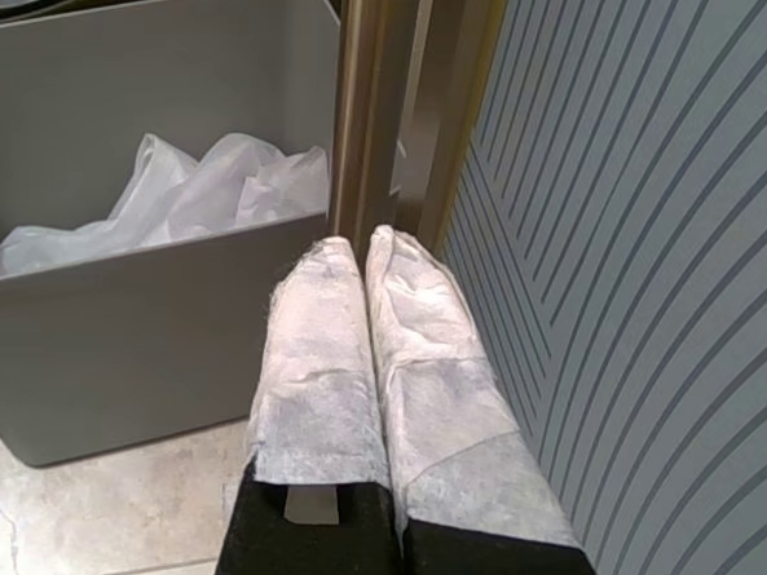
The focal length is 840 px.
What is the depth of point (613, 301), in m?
0.284
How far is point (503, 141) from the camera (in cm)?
36.0
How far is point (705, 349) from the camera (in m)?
0.233
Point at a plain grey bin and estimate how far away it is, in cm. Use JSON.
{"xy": [102, 352], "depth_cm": 62.4}
